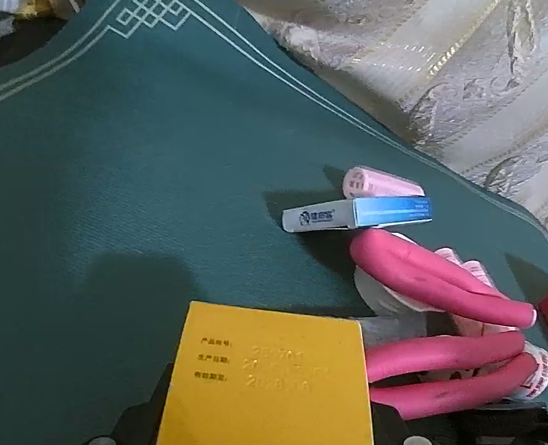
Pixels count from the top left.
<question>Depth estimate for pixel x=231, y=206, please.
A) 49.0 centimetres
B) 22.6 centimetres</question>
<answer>B)</answer>
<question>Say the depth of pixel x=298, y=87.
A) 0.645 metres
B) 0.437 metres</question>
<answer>B)</answer>
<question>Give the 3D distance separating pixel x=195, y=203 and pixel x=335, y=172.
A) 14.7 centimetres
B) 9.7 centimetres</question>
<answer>A)</answer>
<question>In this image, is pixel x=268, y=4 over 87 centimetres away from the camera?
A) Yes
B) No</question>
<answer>B)</answer>
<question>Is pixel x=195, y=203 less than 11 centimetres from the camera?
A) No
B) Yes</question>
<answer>A)</answer>
